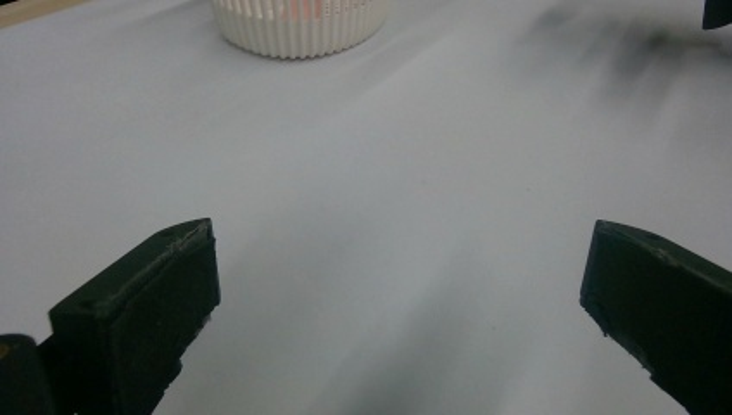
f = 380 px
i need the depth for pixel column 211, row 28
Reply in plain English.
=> The estimated depth of pixel column 211, row 28 from the camera is 30.6 cm.
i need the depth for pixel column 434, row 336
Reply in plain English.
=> The estimated depth of pixel column 434, row 336 from the camera is 16.1 cm.
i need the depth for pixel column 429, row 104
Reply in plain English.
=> The estimated depth of pixel column 429, row 104 from the camera is 26.2 cm.
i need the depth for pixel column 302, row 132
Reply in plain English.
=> The estimated depth of pixel column 302, row 132 from the camera is 23.7 cm.
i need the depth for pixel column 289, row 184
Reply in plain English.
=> The estimated depth of pixel column 289, row 184 from the camera is 20.9 cm.
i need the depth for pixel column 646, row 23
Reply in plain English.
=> The estimated depth of pixel column 646, row 23 from the camera is 35.7 cm.
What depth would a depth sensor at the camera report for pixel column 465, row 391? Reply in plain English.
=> Pixel column 465, row 391 lies at roughly 14.8 cm from the camera.
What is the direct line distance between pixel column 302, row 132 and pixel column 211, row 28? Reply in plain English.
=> The vector from pixel column 302, row 132 to pixel column 211, row 28 has a length of 15.0 cm.
